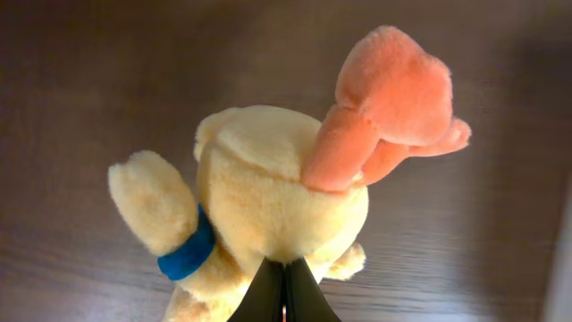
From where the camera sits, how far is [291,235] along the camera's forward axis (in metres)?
0.09

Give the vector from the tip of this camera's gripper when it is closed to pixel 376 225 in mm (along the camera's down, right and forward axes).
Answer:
(14, 67, 120)

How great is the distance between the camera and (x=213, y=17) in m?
0.21

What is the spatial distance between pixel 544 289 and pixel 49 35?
41.4 centimetres

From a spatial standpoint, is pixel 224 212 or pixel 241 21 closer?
pixel 224 212

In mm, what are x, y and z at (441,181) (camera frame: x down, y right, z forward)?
(14, 113, 210)

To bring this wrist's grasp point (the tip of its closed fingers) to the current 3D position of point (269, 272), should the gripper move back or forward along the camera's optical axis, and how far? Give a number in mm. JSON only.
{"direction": "back", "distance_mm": 20}

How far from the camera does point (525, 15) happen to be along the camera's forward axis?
0.653 feet

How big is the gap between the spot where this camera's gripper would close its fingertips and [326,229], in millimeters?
18

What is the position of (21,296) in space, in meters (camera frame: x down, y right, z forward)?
(0.108, -0.212, 0.231)

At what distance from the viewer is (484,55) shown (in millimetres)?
202

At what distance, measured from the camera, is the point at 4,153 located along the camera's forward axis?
0.22 metres

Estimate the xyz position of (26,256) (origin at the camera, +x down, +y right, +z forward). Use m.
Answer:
(0.075, -0.207, 0.228)

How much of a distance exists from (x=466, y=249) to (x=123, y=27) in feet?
0.99

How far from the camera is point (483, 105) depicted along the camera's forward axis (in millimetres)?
205

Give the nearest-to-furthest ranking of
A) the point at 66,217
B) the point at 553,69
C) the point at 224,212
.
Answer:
the point at 224,212, the point at 553,69, the point at 66,217

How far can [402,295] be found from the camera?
21.8cm

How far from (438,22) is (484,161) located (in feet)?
0.34

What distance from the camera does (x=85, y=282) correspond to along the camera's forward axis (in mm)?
227

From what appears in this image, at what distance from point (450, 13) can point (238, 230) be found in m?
0.21

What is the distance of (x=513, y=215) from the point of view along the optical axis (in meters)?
0.21

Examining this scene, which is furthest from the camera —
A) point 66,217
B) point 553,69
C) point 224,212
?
point 66,217

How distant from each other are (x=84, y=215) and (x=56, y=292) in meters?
0.07

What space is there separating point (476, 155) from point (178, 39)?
9.14 inches

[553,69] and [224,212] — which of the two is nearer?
[224,212]

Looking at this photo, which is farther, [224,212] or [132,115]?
[132,115]

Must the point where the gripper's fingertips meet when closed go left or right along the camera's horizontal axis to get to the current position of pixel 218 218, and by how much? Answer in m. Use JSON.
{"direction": "left", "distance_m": 0.023}
